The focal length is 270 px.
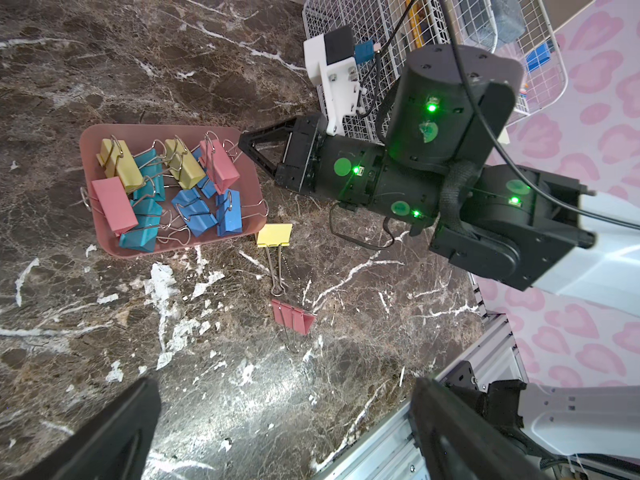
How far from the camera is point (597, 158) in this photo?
589mm

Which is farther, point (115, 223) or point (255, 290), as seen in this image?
point (255, 290)

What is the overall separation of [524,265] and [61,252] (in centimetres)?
40.3

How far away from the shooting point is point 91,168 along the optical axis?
0.25 m

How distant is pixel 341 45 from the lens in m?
0.25

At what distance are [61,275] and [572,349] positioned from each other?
91.1cm

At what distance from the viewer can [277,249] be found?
383 millimetres

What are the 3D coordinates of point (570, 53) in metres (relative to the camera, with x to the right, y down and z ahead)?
(0.478, -0.340, 0.589)

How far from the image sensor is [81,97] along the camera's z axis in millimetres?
271

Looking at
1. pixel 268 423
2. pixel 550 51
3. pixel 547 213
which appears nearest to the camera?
pixel 547 213

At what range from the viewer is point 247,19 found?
43.5 cm

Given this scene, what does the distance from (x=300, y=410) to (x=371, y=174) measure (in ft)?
0.98

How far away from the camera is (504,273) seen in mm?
213

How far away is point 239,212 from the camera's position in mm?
327

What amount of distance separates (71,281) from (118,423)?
0.850ft

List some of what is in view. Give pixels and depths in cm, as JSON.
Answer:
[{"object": "pink binder clip", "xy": [219, 166], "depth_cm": 30.6}, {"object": "storage box", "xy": [89, 139], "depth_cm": 24.8}, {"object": "yellow clip", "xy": [275, 235], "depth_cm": 36.9}]

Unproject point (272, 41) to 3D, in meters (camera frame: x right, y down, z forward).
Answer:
(-0.085, -0.322, 0.457)

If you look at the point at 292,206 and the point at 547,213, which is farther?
the point at 292,206
